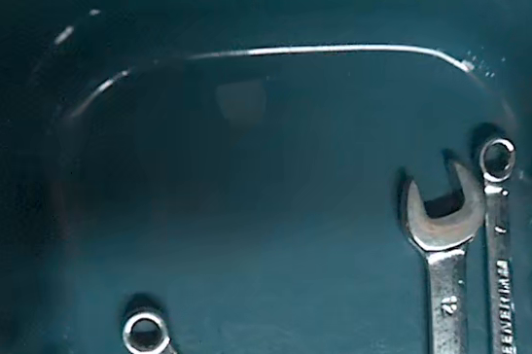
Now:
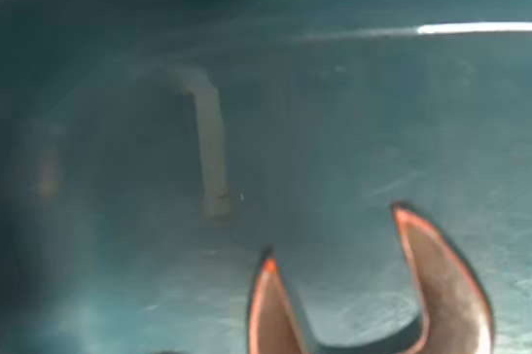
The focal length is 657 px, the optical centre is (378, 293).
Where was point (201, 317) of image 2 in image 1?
[168, 264]
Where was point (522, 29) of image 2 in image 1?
[388, 51]
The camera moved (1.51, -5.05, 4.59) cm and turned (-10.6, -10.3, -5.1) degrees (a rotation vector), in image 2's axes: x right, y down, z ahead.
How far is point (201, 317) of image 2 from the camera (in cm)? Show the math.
Same point in image 1: (168, 264)
Lens distortion: small
Without the rotation = (168, 264) rotated by (10.6, 10.3, 5.1) degrees = (297, 130)
Parallax in y = 130 - 317 = -187 px
Pixels from centre = 130 - 293 = -163 px
Depth = (focal length * move down - pixels from centre * move ahead) / parallax = (657 * (-5.05) - (-163) * 4.59) / (-187) = (-3317.85 - (-748.17)) / (-187) = -2569.68 / (-187) = 13.7 cm
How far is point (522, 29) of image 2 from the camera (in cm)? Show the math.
Same point in image 1: (388, 51)
Lens distortion: small, but non-square pixels can throw off triangulation
Estimated depth ≈ 12.7 cm
